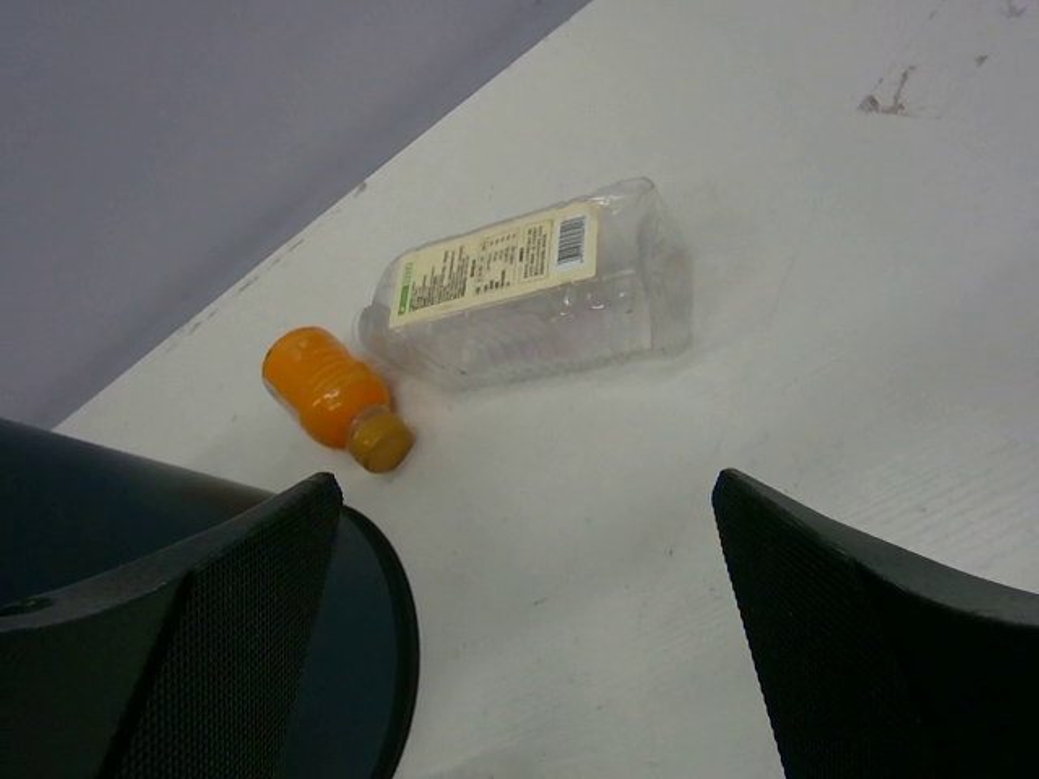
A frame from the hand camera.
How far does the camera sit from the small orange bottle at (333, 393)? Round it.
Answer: 43 cm
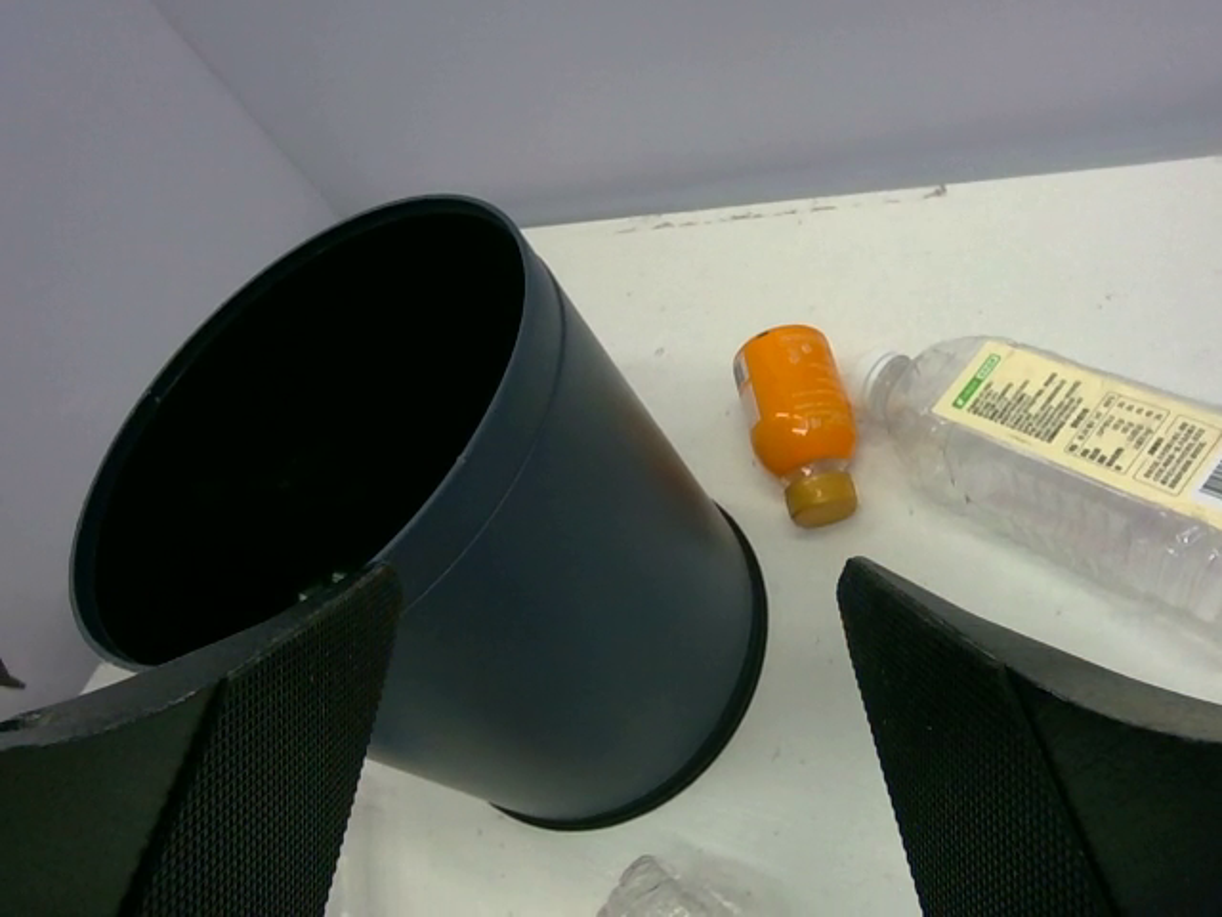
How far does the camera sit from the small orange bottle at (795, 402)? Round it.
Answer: 44 cm
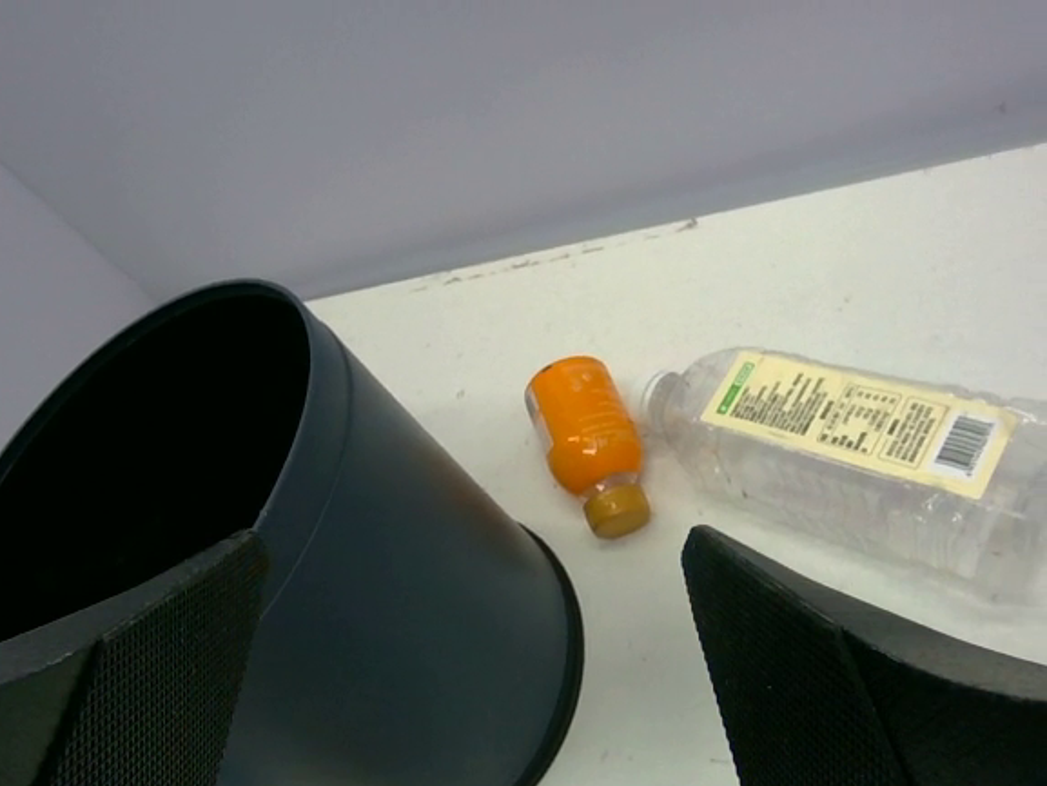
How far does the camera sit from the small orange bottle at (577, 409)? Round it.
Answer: 46 cm
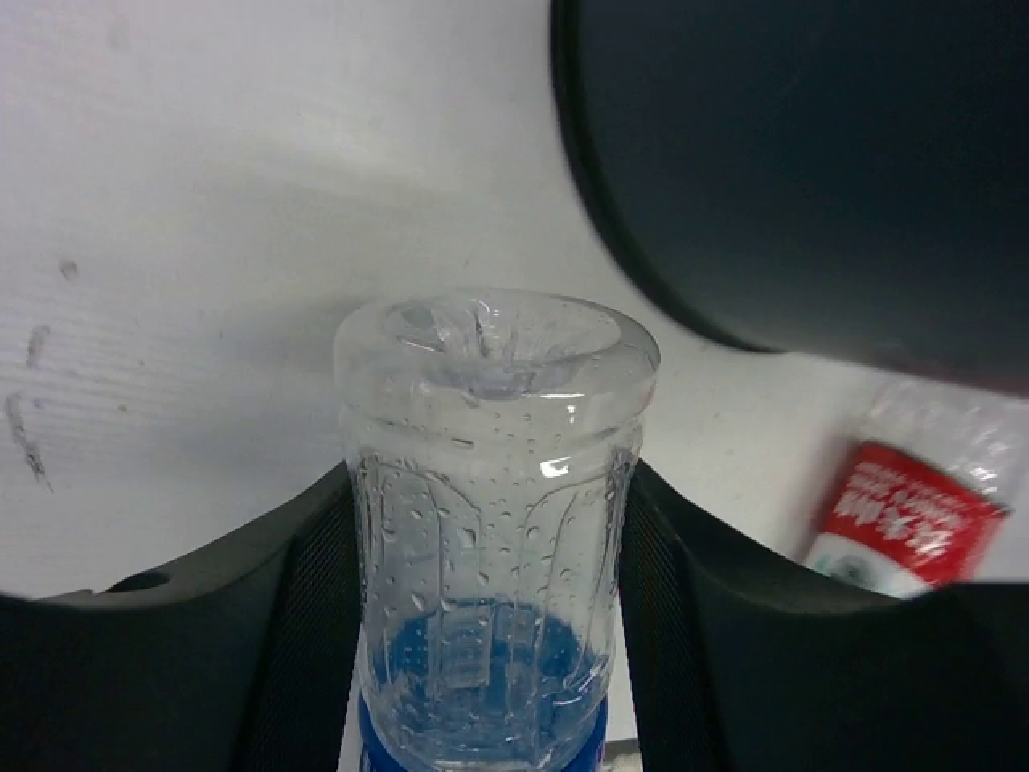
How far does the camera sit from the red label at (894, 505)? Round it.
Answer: 29 cm
